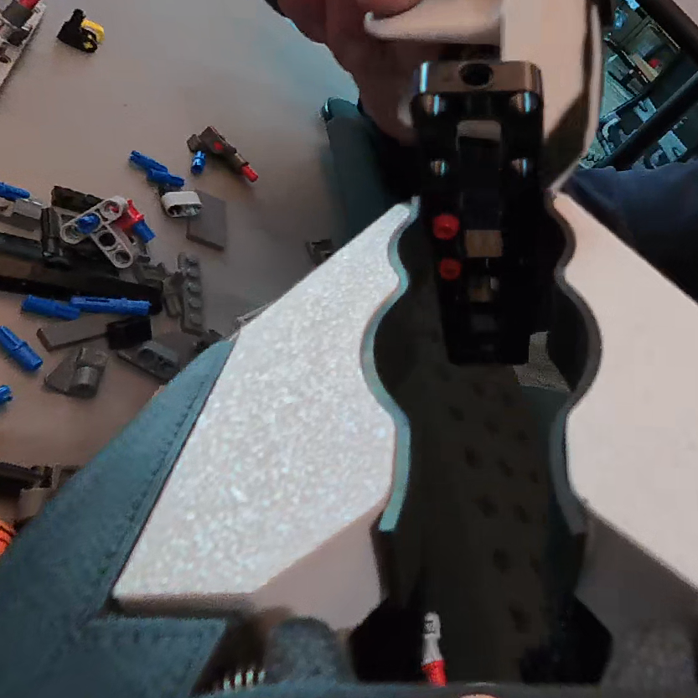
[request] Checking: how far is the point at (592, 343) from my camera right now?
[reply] 8.9 cm
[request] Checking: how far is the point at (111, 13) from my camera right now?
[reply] 37.2 cm
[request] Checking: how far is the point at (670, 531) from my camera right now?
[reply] 6.5 cm
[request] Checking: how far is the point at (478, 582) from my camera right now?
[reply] 25.0 cm
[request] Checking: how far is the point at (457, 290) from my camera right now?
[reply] 13.2 cm
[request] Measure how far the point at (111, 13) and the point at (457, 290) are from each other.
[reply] 32.6 cm
